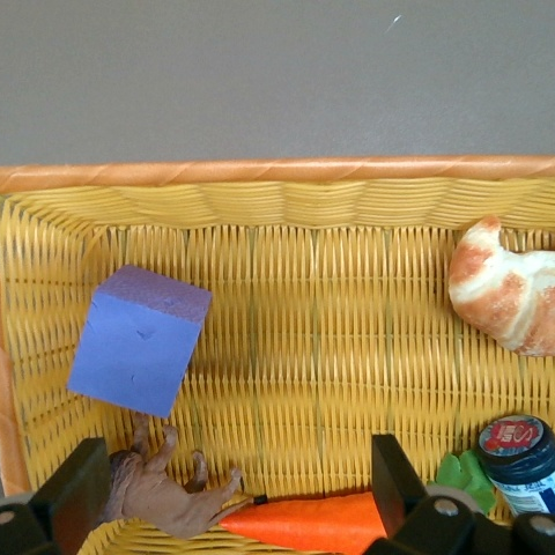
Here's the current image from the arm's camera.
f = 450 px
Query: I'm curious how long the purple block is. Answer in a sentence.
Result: Tip to tip, the purple block measures about 8.2 centimetres.
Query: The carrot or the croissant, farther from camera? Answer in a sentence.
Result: Seen from the camera, of the carrot and the croissant the further one is the carrot.
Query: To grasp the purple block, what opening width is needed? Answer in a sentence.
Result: The real width of the purple block is roughly 5.8 centimetres.
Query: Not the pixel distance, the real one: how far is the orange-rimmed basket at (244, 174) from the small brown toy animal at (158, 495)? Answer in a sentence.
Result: The Euclidean distance from the orange-rimmed basket to the small brown toy animal measures 20.2 centimetres.
